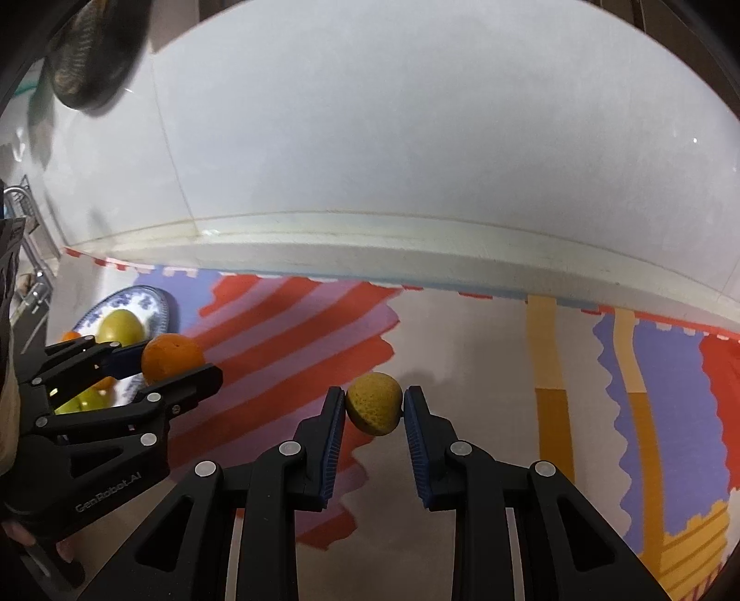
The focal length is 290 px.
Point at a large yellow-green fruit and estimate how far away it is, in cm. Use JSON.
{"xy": [373, 399], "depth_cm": 11.0}
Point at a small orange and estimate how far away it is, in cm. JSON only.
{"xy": [168, 355], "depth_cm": 11.9}
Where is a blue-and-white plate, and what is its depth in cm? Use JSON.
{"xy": [144, 301], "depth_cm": 23.2}
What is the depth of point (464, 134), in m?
0.14
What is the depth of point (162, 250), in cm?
25.4
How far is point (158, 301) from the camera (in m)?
0.23
